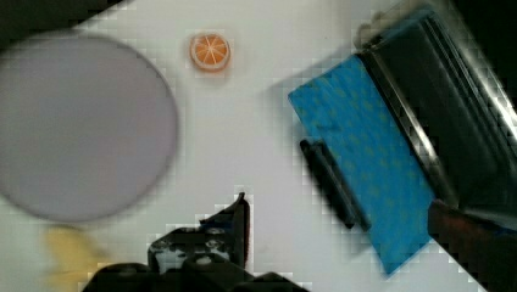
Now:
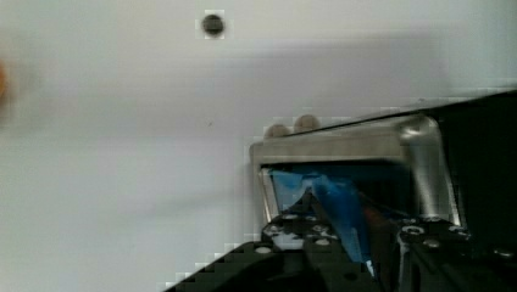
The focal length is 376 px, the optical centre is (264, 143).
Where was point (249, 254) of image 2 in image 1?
on the gripper
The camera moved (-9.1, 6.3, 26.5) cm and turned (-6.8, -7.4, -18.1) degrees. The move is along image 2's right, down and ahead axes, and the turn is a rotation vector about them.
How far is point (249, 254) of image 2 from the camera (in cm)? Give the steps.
In image 1: it moves with the camera, so can't triangulate
Depth ≈ 10.6 cm
